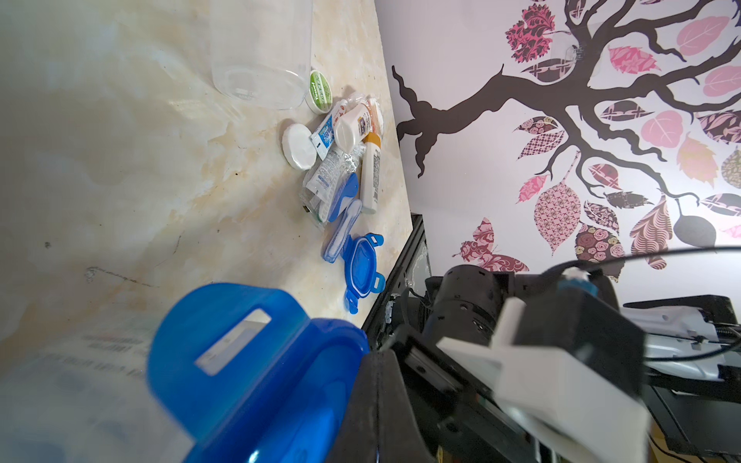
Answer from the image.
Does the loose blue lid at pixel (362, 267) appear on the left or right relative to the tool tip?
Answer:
The answer is left.
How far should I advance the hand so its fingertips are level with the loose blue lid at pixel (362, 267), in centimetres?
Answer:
Around 26.9 centimetres forward.
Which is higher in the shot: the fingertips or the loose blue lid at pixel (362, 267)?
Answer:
In the shot, the loose blue lid at pixel (362, 267) appears higher than the fingertips.
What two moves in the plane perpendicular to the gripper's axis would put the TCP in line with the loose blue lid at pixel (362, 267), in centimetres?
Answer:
Shift 1.7 centimetres left and 15.3 centimetres down.
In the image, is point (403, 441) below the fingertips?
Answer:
Yes.
